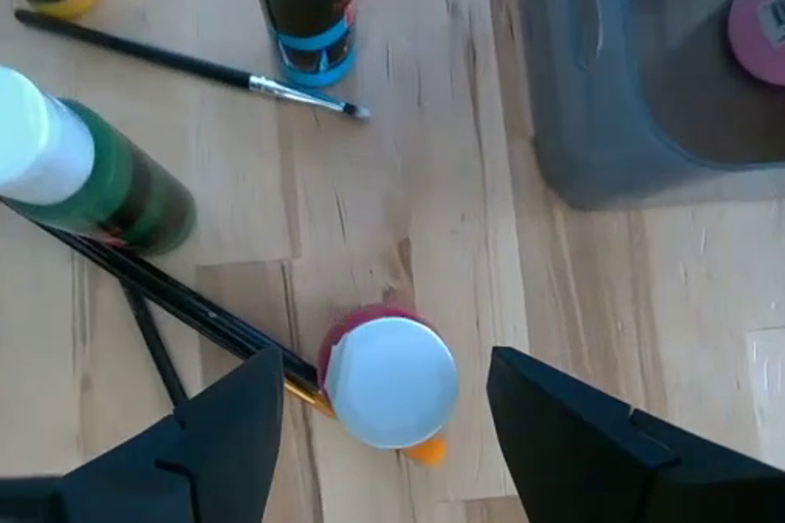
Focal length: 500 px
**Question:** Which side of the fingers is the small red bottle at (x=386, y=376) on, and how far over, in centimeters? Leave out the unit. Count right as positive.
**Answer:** -0.2

